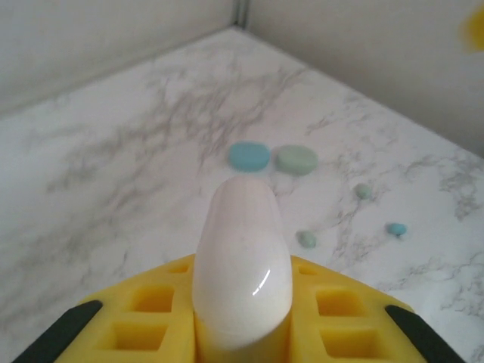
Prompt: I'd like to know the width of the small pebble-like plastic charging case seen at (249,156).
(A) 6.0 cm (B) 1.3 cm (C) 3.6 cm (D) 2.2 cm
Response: A

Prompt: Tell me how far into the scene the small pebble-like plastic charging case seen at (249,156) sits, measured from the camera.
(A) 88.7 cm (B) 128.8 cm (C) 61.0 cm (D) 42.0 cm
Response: D

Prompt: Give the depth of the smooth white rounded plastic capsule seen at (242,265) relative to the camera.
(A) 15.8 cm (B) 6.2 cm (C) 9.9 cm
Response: B

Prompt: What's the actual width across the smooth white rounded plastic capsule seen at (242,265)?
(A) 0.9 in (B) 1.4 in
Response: A

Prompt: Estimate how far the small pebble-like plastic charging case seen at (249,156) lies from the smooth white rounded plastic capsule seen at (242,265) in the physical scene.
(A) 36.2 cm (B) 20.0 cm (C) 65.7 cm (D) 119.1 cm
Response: A

